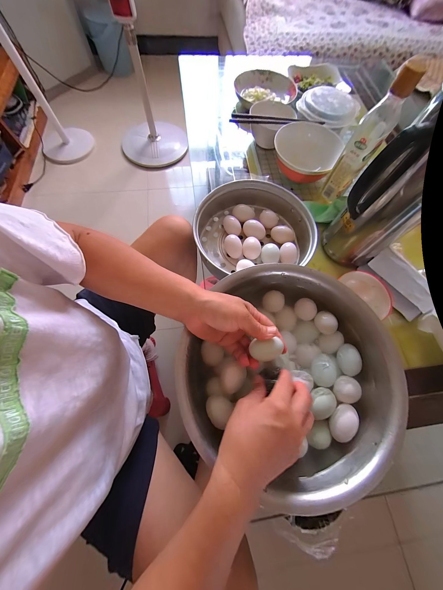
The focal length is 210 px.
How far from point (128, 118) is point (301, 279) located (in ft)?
5.178

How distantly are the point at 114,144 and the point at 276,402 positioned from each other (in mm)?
1822

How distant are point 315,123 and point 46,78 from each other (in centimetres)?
153.1

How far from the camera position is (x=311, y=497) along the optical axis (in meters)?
0.246

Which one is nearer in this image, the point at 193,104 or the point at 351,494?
the point at 351,494

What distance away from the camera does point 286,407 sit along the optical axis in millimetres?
229

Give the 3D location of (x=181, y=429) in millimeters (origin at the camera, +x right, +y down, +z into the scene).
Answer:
(-166, 560, 863)

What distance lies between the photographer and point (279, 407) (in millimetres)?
229

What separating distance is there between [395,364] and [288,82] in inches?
33.67

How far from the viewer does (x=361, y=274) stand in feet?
1.461

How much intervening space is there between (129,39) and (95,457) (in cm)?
141.0

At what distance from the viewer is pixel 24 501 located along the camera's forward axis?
177 mm

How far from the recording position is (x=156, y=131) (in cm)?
123.9

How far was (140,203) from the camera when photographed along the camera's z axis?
1169 millimetres

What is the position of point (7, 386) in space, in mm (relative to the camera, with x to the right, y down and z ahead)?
(-188, 80, 181)

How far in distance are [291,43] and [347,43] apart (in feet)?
0.857

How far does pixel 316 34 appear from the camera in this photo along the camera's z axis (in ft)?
3.217

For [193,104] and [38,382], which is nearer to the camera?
[38,382]

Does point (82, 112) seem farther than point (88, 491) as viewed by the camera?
Yes

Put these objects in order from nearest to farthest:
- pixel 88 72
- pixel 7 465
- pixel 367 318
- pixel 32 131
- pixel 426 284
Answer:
pixel 7 465
pixel 367 318
pixel 426 284
pixel 32 131
pixel 88 72

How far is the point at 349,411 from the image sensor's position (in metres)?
0.302

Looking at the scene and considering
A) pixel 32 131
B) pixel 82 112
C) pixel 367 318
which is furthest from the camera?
pixel 82 112

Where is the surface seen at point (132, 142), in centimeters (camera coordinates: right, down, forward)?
(-52.2, -90.1, 121.6)
